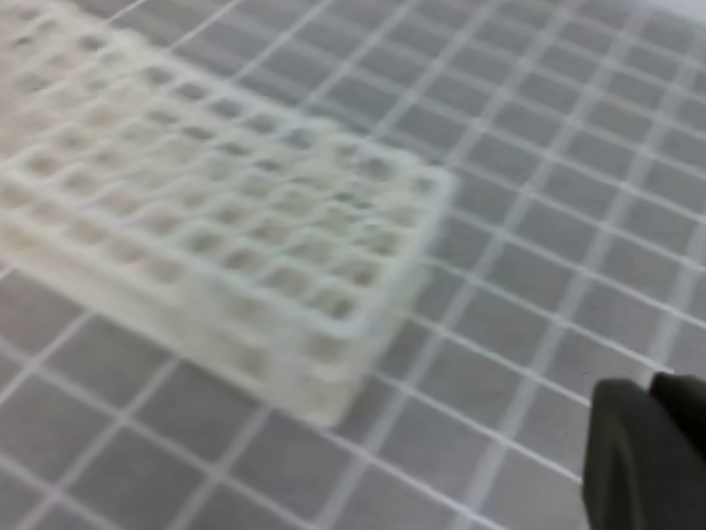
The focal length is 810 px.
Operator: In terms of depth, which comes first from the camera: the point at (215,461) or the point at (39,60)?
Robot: Should be the point at (215,461).
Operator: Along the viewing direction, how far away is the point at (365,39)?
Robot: It's 54.4 centimeters away.
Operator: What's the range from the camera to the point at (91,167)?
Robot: I'd say 36.0 centimeters.
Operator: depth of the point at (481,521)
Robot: The camera is 32.3 centimeters from the point at (481,521).
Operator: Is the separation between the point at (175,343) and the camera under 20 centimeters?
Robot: No.
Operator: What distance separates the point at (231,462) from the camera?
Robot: 32.5 centimeters from the camera.
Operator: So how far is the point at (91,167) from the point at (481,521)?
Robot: roughly 22.4 centimeters
